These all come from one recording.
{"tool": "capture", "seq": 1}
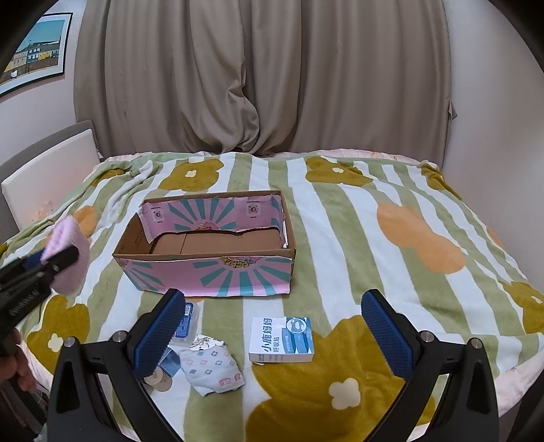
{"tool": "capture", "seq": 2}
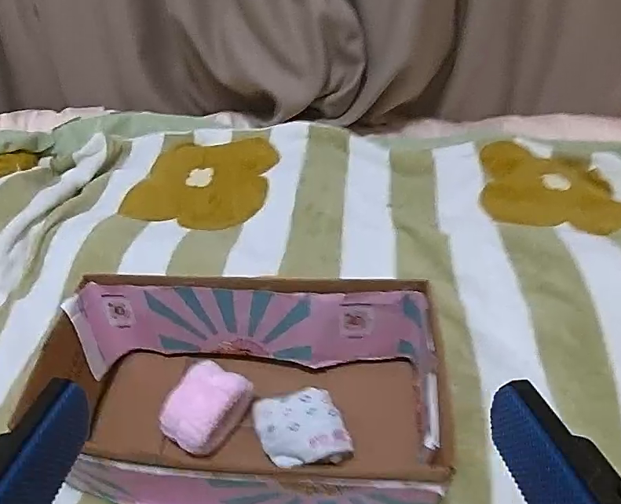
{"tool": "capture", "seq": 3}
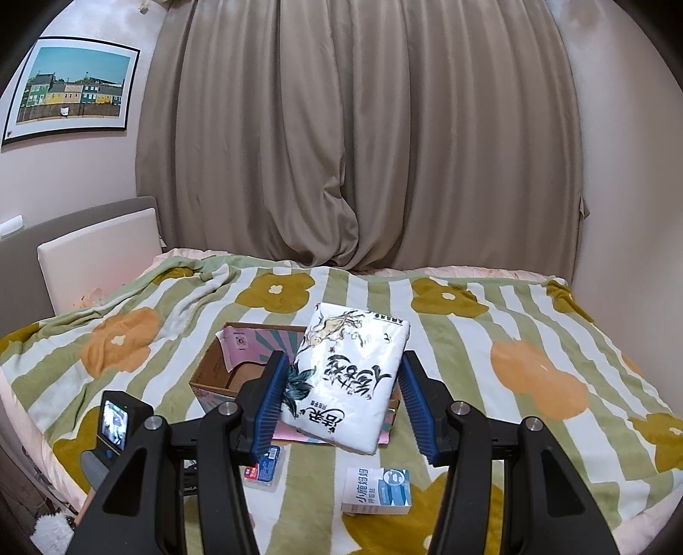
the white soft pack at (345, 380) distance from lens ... 4.1 inches
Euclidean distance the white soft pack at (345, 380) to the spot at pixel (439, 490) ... 12.2 inches
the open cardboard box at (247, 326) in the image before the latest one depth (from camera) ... 16.9 inches
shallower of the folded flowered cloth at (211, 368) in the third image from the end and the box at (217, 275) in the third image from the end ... The folded flowered cloth
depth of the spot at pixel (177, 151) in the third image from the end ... 39.2 inches
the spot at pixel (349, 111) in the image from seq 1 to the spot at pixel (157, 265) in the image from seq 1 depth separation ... 22.7 inches
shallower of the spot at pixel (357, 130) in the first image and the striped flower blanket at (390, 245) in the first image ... The striped flower blanket at (390, 245) in the first image
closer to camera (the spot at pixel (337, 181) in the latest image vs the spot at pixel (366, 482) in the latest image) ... The spot at pixel (366, 482) in the latest image
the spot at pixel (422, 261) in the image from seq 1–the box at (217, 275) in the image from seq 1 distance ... 16.0 inches
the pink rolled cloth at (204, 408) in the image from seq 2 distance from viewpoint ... 14.8 inches
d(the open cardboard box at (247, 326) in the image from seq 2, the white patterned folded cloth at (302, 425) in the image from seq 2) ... 4.3 inches
